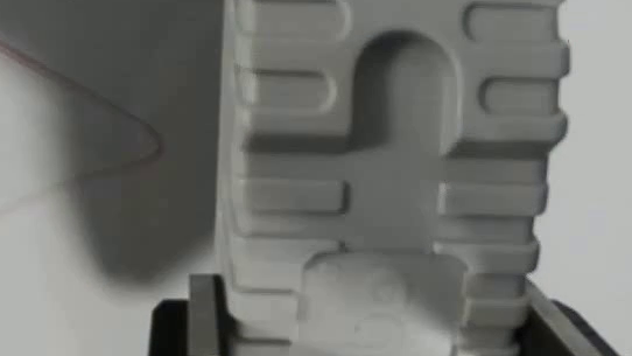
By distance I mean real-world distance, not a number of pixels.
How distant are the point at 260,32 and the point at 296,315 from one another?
49 millimetres

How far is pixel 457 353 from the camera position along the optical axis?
15.7cm

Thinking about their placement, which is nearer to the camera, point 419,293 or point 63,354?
point 419,293

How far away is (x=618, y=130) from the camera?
399mm

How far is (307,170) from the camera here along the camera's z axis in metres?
0.141

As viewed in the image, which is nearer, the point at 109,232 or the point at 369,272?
the point at 369,272

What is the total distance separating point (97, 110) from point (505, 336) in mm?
131

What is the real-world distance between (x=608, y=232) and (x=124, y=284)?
255mm

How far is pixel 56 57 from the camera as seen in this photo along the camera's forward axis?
0.731 ft

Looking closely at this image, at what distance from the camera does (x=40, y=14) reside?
21.6cm

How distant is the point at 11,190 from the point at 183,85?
0.192 ft

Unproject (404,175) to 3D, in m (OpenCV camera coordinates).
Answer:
(0.014, 0.000, 0.145)

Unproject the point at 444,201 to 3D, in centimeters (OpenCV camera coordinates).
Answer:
(2.1, 0.4, 14.7)

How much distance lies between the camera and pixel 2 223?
0.228m

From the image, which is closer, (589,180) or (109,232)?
(109,232)

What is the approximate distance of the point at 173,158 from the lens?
0.255 m

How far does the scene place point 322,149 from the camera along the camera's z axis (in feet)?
0.460
